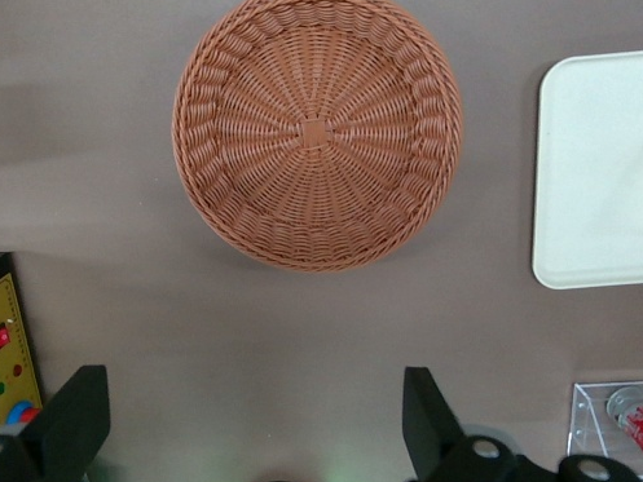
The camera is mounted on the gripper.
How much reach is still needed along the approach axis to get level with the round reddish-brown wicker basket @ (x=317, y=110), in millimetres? 403 mm
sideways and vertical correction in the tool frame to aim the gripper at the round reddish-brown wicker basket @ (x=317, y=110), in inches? 1.4 in to the right / 3.9 in up
